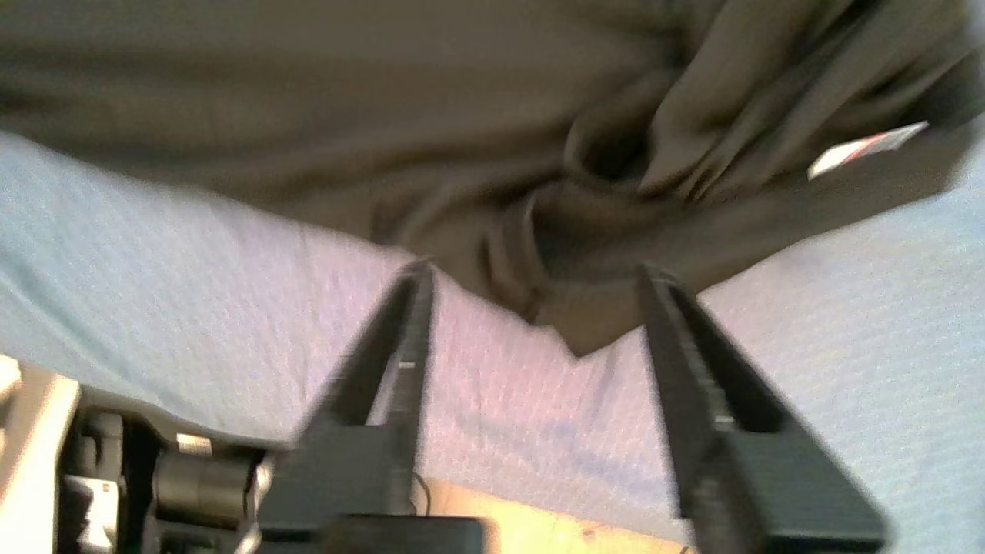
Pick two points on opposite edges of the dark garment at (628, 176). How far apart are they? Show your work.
Physical size ≈ 33.2 cm
Edges: (145, 176), (946, 176)
Size in the image = 946 − 145 = 801 px
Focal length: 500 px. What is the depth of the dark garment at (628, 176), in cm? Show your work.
Depth = focal length × physical size ÷ size in the image = 500 × 33.2 ÷ 801 = 20.7 cm
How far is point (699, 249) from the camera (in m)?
0.204
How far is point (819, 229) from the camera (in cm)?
19.7
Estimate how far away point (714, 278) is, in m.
0.211
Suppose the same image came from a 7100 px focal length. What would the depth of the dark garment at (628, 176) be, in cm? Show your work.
Depth = focal length × physical size ÷ size in the image = 7100 × 33.2 ÷ 801 = 294.3 cm
